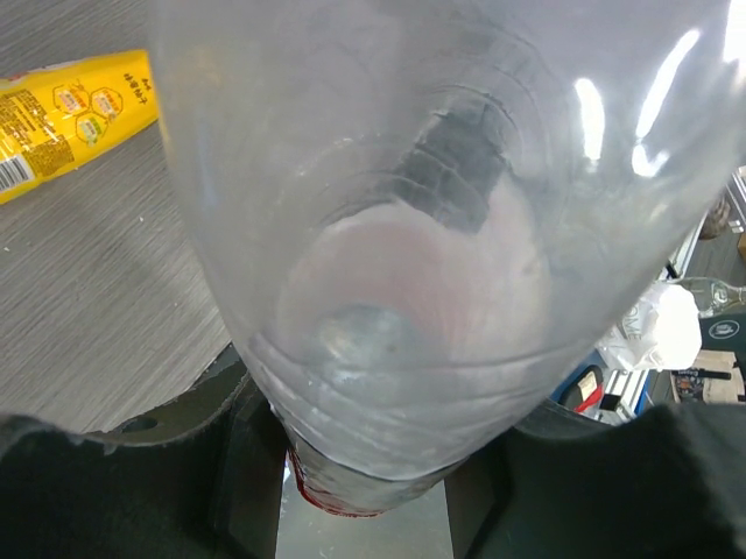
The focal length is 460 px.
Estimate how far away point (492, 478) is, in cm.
7.4
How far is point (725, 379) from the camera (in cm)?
232.6
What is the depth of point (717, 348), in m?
2.369
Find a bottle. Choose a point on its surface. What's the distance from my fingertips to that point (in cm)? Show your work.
Where the fingertips would meet: pixel (363, 338), depth ≈ 14.9 cm
Bottle: pixel (716, 297), depth ≈ 68.9 cm
Forward = object depth - fingertip depth = 68.9 - 14.9 = 54.0 cm
Right of the fingertips ≈ 52.4 cm
Down from the fingertips ≈ 0.5 cm
Straight-line distance = sqrt(forward^2 + right^2 + down^2) = sqrt(54.0^2 + 52.4^2 + 0.5^2) = 75.2 cm
